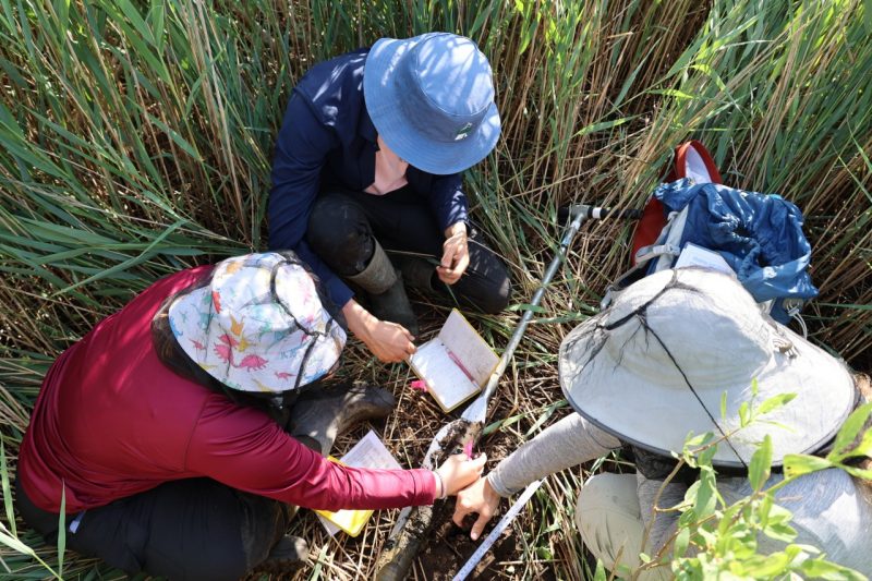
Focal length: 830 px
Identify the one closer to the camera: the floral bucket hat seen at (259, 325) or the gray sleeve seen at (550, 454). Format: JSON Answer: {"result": "floral bucket hat"}
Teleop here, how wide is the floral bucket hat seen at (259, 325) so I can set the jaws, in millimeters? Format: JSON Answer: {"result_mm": 279}
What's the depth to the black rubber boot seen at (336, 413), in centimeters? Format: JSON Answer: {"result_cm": 177.9}
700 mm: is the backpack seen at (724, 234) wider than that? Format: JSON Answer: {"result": false}
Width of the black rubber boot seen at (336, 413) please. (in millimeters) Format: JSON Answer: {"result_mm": 101}
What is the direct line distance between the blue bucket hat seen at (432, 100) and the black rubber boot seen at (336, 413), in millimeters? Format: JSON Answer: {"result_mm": 708}
